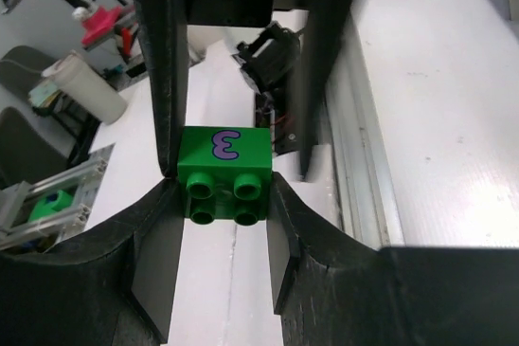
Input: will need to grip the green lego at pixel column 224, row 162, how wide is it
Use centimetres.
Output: I'd say 3.1 cm.
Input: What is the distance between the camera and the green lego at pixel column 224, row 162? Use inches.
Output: About 4.9 in from the camera.
